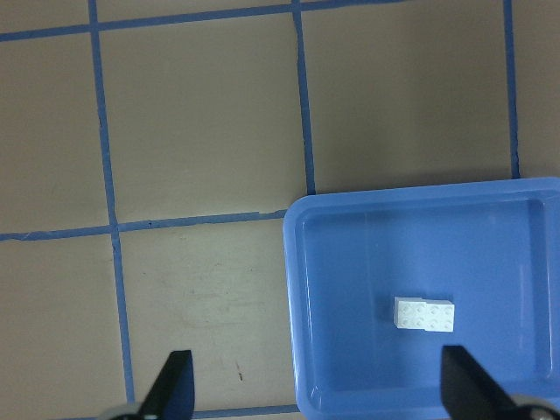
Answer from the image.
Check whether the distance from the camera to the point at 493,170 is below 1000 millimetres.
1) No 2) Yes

2)

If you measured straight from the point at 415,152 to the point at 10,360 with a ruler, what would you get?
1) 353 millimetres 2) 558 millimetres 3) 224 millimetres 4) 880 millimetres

2)

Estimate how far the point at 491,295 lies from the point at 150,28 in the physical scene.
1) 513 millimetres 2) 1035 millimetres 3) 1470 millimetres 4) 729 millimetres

1)

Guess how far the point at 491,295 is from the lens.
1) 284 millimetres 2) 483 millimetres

2)

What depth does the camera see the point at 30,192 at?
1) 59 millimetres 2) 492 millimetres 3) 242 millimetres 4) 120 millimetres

2)

